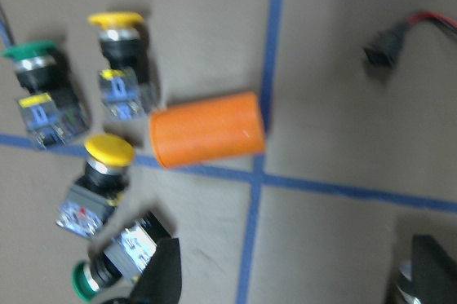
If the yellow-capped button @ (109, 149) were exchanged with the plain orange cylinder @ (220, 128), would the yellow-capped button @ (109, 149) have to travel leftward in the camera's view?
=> no
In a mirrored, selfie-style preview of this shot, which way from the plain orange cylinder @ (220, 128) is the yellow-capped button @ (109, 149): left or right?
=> right
